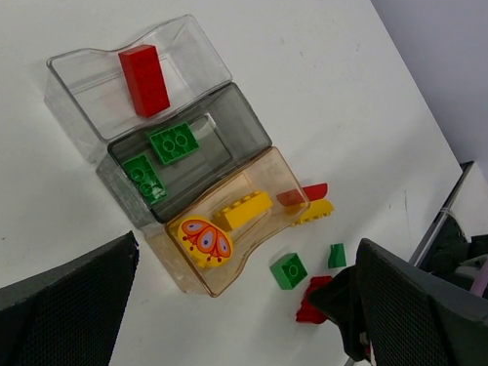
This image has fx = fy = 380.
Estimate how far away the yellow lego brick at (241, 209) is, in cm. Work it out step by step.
Physical size ≈ 2.5 cm
Endpoints: (236, 201), (248, 221)
Size in pixels = √((248 − 236)² + (221 − 201)²) = 23 px
Distance = focal length × physical size / size in pixels = 380 × 2.5 / 23 = 41.3 cm
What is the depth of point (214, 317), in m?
0.405
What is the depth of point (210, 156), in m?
0.443
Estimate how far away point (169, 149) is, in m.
0.396
